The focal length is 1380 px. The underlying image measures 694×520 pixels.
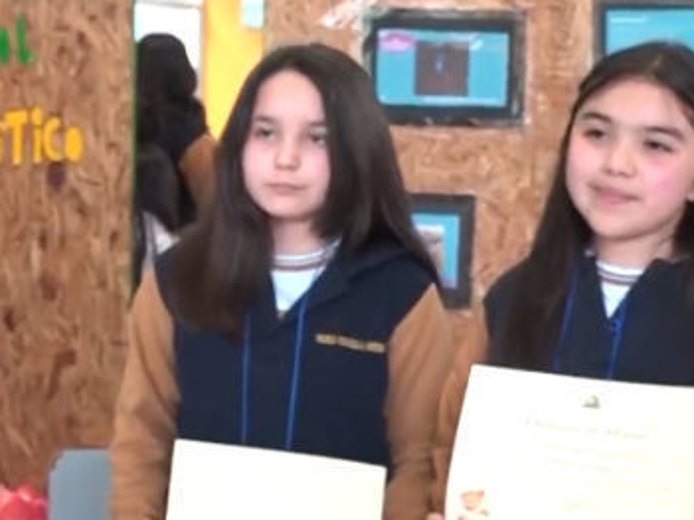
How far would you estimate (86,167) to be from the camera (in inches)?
172

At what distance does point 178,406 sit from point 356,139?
0.53 meters

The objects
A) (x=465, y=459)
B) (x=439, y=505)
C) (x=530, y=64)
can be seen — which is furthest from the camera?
(x=530, y=64)

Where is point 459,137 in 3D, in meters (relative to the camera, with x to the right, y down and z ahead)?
(0.33, -0.36, 4.05)

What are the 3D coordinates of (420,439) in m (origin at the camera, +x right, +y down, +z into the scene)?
(0.11, 0.28, 2.16)

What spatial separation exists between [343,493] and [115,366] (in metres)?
2.77

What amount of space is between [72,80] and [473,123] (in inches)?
51.8

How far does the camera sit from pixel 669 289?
78.2 inches

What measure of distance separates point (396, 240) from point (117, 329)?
2.20m

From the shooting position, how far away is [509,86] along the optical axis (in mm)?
3982

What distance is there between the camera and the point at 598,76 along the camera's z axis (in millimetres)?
2058

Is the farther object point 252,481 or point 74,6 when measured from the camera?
point 74,6

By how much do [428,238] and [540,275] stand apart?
202 centimetres

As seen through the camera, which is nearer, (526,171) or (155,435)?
(155,435)

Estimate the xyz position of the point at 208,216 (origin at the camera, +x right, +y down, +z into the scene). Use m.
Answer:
(-0.24, -0.07, 2.35)

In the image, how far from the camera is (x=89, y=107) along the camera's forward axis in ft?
14.3

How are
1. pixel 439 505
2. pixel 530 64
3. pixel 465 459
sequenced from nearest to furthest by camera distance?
1. pixel 465 459
2. pixel 439 505
3. pixel 530 64

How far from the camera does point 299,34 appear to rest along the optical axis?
13.5 feet

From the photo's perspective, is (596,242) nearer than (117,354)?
Yes

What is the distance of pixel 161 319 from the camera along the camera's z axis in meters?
2.27

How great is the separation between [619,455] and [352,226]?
2.50 ft

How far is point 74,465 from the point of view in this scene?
7.79 ft

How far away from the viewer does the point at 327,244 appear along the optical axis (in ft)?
7.49
